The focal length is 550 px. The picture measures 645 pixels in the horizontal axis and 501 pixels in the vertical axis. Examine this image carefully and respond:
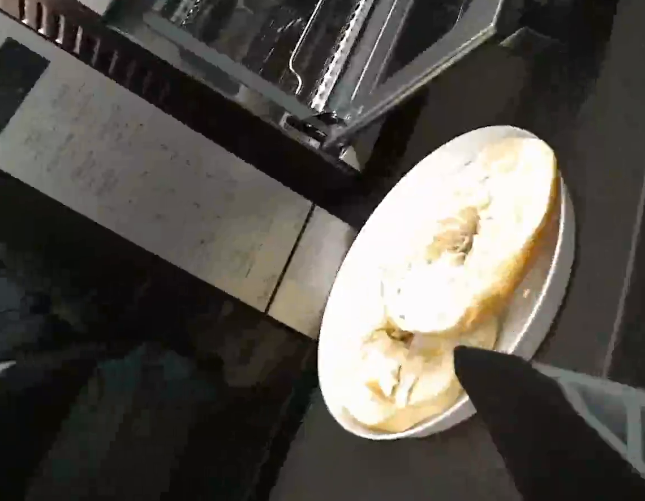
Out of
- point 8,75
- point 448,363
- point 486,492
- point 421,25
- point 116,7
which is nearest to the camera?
point 486,492

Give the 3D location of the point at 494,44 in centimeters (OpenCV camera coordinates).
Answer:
(8.3, -9.7, 25.7)

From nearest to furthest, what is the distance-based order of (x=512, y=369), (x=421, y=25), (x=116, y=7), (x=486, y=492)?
1. (x=512, y=369)
2. (x=486, y=492)
3. (x=116, y=7)
4. (x=421, y=25)

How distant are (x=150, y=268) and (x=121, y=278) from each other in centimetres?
1.8

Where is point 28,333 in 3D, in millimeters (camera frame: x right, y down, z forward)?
(-165, 49, 294)

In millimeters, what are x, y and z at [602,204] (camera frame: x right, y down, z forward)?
(126, -20, 245)

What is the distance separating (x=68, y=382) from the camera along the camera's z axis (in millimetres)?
100

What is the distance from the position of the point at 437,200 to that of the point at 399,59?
0.183 m

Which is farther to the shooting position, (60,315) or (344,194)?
(344,194)

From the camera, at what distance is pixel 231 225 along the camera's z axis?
35.5cm

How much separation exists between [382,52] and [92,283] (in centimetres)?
27.3

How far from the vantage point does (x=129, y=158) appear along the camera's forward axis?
328 mm

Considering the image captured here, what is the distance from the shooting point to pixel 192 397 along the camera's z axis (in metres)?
0.334

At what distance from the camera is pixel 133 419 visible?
317 millimetres

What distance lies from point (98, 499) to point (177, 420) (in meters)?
0.063

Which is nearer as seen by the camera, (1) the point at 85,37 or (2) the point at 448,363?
(2) the point at 448,363

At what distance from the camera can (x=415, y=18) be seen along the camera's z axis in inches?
17.59

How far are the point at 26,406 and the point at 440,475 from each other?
0.204 m

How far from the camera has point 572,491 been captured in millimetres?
82

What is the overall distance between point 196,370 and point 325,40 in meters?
0.287

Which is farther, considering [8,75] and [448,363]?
[8,75]

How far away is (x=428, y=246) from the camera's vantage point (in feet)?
0.918

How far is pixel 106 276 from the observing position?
317 mm
